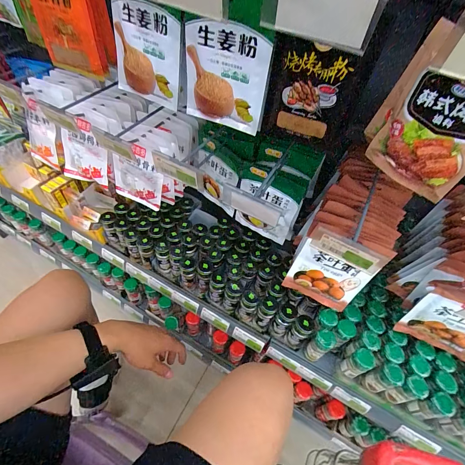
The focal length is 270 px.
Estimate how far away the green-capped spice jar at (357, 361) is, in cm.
57.6
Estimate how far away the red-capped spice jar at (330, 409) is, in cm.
71.7
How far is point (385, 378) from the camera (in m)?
0.542
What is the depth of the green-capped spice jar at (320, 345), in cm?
60.7
